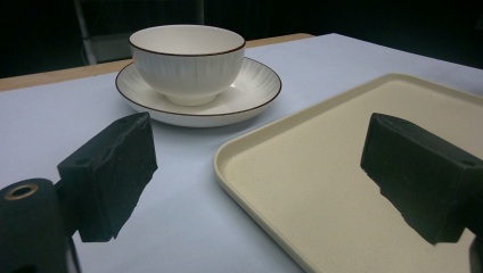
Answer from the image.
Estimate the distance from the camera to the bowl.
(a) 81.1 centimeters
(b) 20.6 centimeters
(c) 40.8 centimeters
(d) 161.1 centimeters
(b) 20.6 centimeters
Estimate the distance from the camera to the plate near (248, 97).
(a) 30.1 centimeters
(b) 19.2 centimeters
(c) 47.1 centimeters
(a) 30.1 centimeters
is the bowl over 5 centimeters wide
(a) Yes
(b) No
(a) Yes
